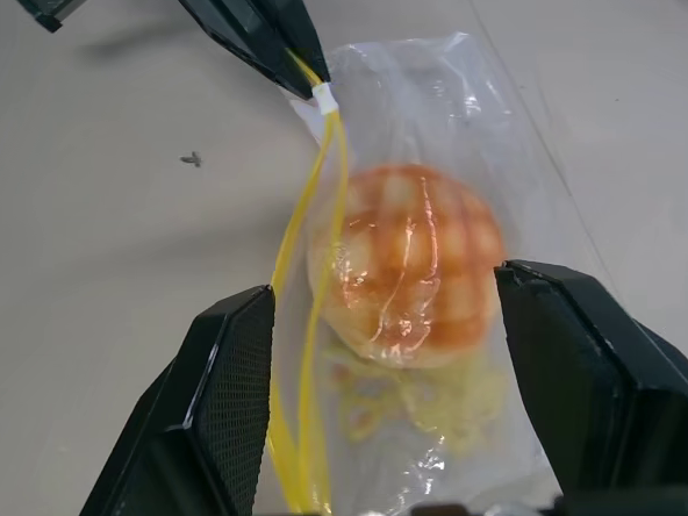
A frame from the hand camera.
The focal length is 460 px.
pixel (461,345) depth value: 182 mm
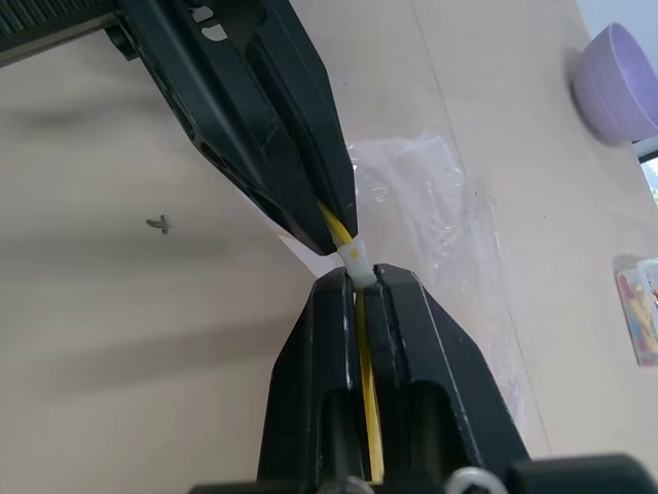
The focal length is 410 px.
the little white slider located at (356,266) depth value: 93 mm
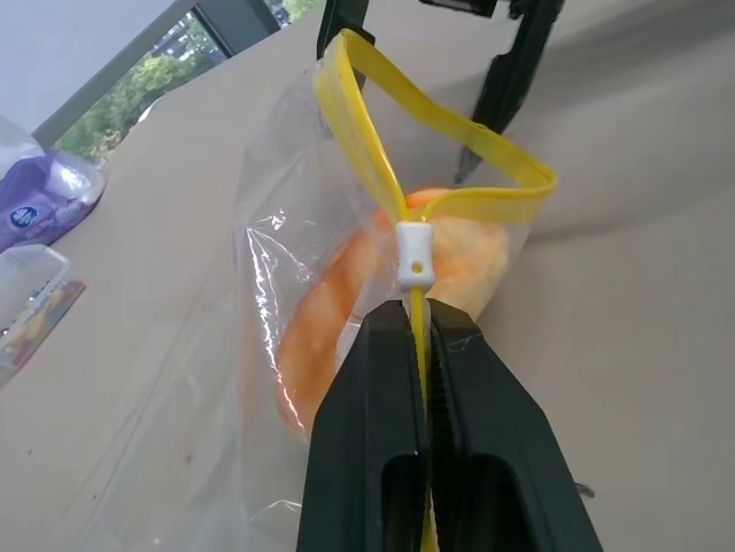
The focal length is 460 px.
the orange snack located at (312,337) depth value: 151 mm
